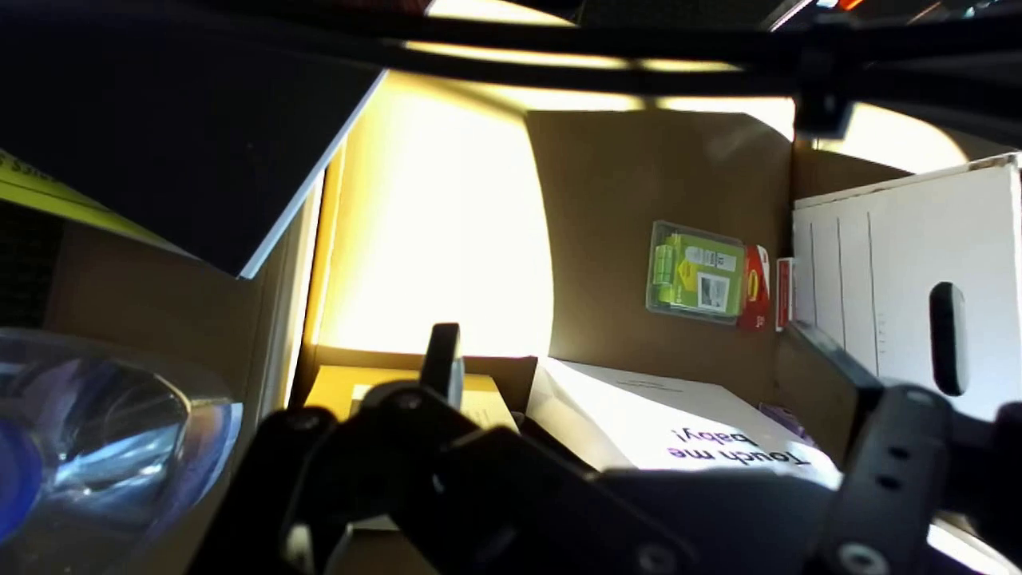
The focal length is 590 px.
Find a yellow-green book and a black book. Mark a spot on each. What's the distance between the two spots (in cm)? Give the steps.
Yellow-green book: at (48, 196), depth ≈ 24.4 cm
Black book: at (192, 160), depth ≈ 25.8 cm
Difference in the image plane ≈ 5.5 cm
Depth difference = 25.8 − 24.4 = 1.4 cm
Total distance = √(difference in the image plane² + depth difference²) = √(5.5² + 1.4²) = 5.7 cm
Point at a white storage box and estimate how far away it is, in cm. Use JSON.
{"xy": [902, 240], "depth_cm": 58.7}
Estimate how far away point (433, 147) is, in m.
0.582
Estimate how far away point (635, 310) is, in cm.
61.5
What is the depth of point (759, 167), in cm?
71.8
